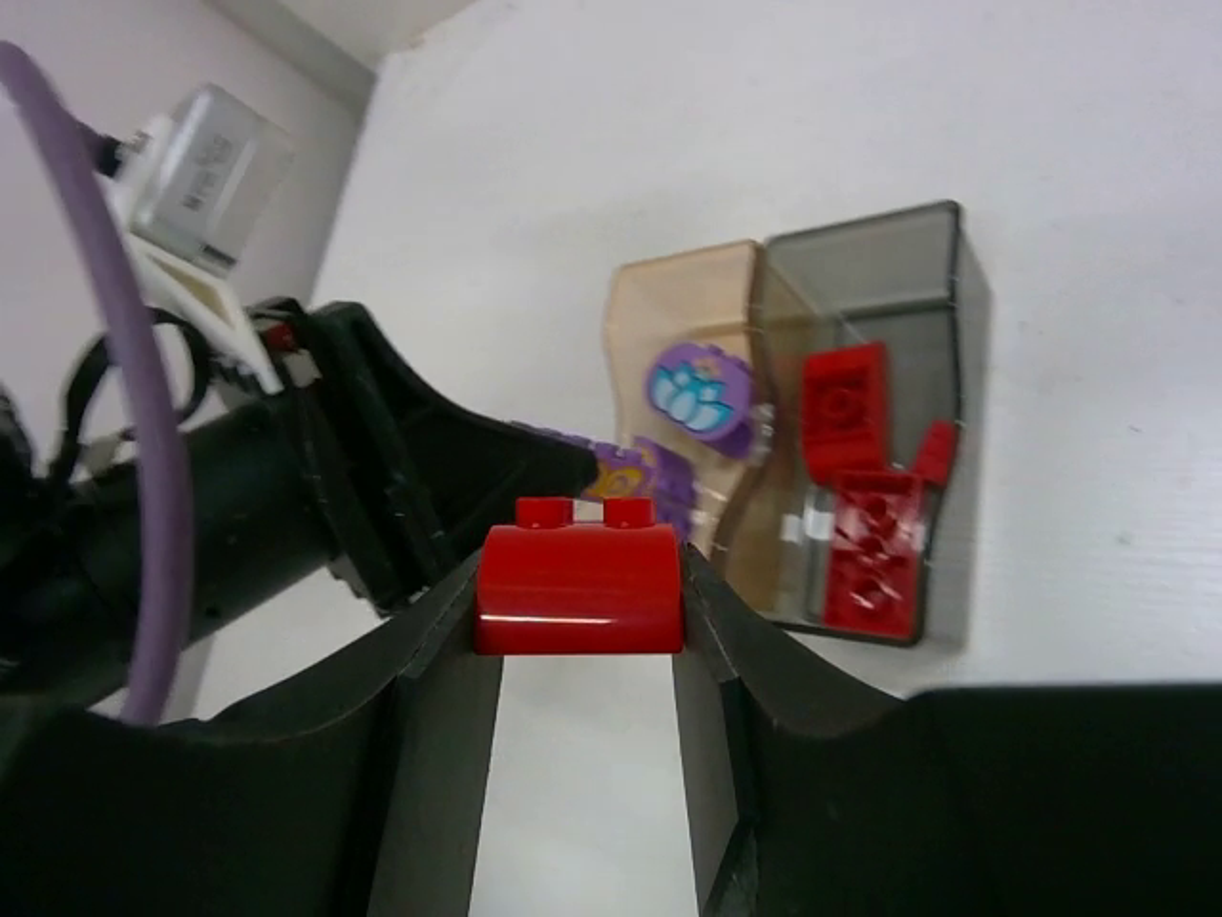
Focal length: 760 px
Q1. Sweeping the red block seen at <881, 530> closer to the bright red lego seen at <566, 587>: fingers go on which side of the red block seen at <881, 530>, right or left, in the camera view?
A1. Right

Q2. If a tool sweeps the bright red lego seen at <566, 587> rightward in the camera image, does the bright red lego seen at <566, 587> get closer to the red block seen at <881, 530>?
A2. Yes

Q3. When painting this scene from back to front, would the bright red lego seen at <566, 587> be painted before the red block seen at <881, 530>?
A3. No

